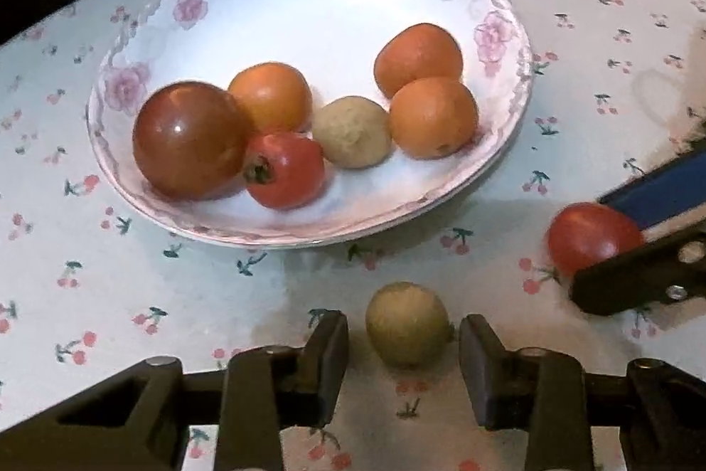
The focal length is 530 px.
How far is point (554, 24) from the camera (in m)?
0.26
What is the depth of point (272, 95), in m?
0.19
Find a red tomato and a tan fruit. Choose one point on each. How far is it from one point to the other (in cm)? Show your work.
Red tomato: pixel (285, 175), depth ≈ 17.3 cm
Tan fruit: pixel (353, 134), depth ≈ 18.4 cm
Gap in the image plane ≈ 2.6 cm
Depth gap = 18.4 - 17.3 = 1.1 cm
Distance = sqrt(gap in the image plane^2 + depth gap^2) = sqrt(2.6^2 + 1.1^2) = 2.8 cm
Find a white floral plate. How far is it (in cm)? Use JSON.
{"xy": [317, 2], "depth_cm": 25.7}
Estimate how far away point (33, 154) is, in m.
0.21
